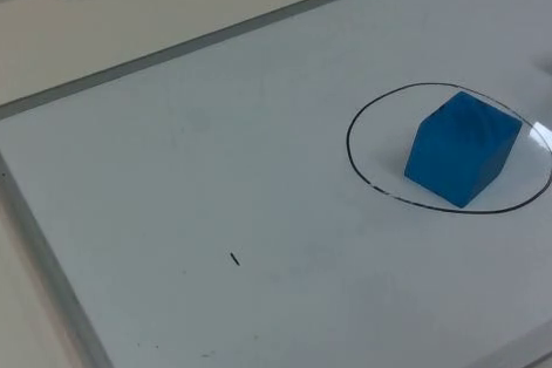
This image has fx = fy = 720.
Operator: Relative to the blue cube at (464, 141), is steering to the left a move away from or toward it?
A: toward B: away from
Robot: B: away from
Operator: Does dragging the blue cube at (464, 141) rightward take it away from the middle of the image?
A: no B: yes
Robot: B: yes
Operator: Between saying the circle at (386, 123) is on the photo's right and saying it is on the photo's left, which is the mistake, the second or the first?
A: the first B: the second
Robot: B: the second
